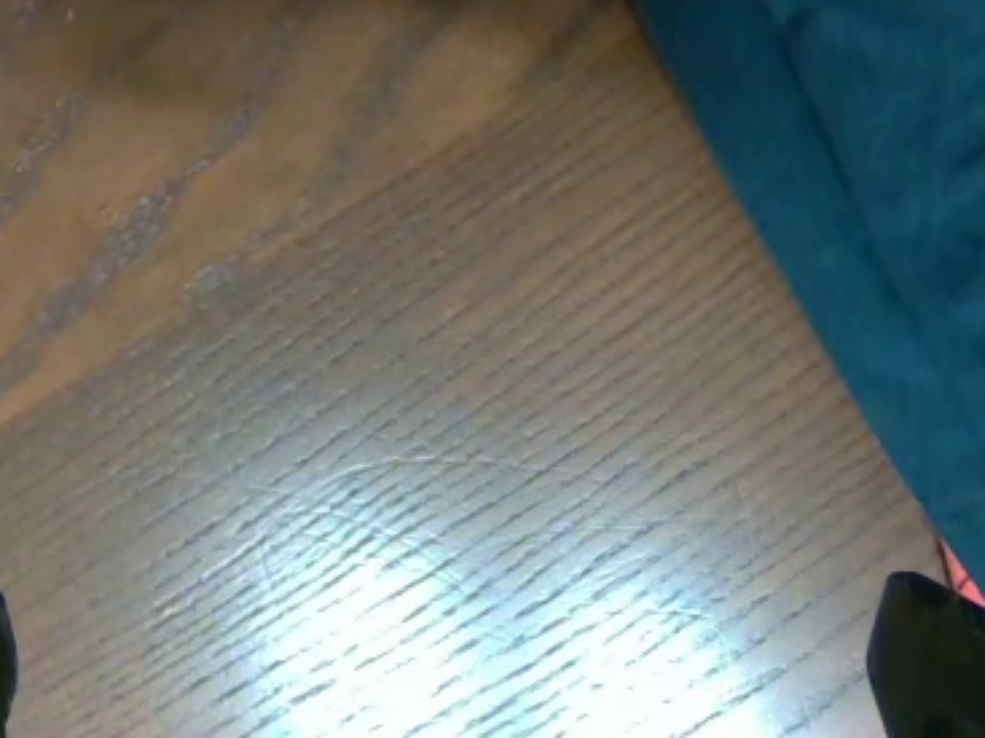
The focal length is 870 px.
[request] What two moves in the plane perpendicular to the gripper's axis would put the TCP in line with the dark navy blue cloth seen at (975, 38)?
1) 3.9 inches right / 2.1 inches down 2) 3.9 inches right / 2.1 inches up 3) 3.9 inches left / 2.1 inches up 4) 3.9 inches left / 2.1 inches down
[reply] 2)
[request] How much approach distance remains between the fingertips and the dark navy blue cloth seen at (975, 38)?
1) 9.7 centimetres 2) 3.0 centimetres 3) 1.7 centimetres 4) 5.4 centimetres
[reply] 1)
